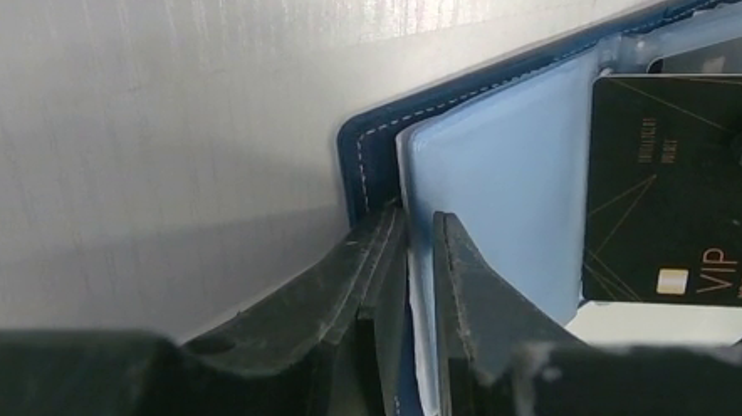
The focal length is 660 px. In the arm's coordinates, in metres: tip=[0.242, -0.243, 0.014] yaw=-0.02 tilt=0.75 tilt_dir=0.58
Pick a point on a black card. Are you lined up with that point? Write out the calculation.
Black card: pixel (680, 192)
Spot straight below the gripper: (405, 212)
Gap right in the image ≈ 0.083 m
Gap up in the image ≈ -0.016 m (measured in the arm's xy plane; from this camera angle, the point appears above the landing spot)
Image right, in the arm's axes = (cos(yaw), sin(yaw)) = (cos(-0.02), sin(-0.02)) = (1.000, -0.020)
Image up, in the arm's axes = (-sin(yaw), cos(yaw)) = (0.020, 1.000)
Move = gap right × image right + gap up × image up = 0.083 × (1.000, -0.020) + (-0.016) × (0.020, 1.000) = (0.083, -0.018) m
Target = tip + move = (0.242, -0.243) + (0.083, -0.018) = (0.325, -0.261) m
Distance to move = √(0.083² + (-0.018)²) = 0.085 m
Lined up (within 0.02 m)? 0.085 ≥ 0.02, so no
